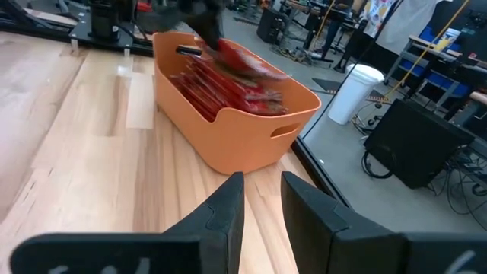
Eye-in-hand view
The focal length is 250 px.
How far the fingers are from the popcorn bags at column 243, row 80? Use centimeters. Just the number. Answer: 30.5
